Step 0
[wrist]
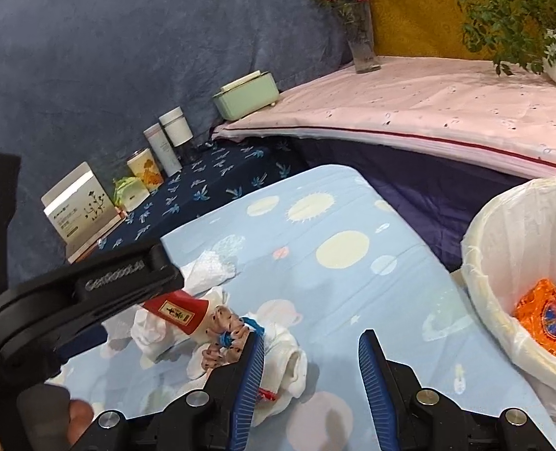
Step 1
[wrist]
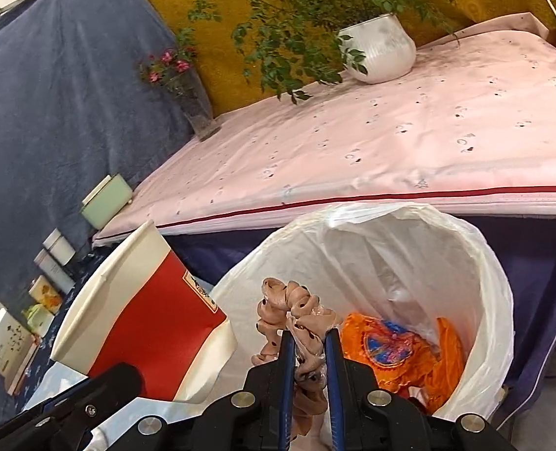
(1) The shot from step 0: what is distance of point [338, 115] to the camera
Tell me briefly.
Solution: The z-distance from the camera to point [338, 115] is 54.1 cm.
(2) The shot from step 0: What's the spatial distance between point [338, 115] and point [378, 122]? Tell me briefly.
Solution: Point [338, 115] and point [378, 122] are 10.6 cm apart.
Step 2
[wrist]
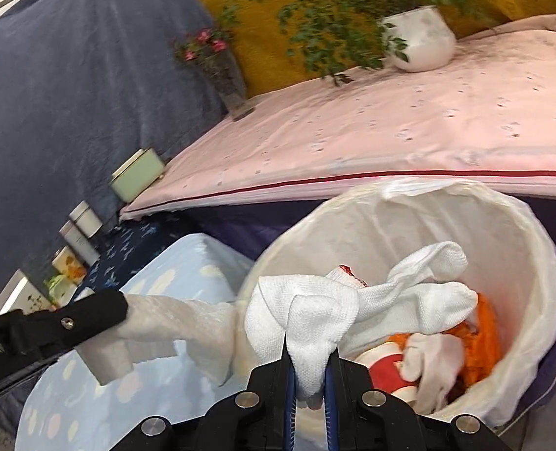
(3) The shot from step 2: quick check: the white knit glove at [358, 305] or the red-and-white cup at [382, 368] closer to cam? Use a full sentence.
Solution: Measured from the camera, the closer of the white knit glove at [358, 305] and the red-and-white cup at [382, 368] is the white knit glove.
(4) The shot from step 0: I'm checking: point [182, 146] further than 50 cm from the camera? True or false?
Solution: True.
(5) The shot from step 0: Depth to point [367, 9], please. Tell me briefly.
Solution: The distance from the camera to point [367, 9] is 89.8 cm.
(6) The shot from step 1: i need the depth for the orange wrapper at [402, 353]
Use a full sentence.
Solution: The distance between the lens and the orange wrapper at [402, 353] is 31.9 cm.
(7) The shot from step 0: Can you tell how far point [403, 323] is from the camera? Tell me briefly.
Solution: Point [403, 323] sits 20.0 cm from the camera.
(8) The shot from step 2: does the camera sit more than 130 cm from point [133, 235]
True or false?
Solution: False.
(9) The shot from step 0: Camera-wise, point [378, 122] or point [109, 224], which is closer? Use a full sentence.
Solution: Of point [109, 224] and point [378, 122], the one nearer the lens is point [378, 122].
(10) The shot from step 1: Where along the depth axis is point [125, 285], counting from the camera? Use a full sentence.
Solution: From where the picture was taken, point [125, 285] is about 13.7 cm away.
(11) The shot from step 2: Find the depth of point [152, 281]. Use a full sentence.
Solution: By my estimate, point [152, 281] is 45.7 cm from the camera.
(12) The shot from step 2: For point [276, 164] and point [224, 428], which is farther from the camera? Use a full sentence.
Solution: Ranking point [276, 164] and point [224, 428] by depth, the farther comes out as point [276, 164].
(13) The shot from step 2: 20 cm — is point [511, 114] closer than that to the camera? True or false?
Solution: False.
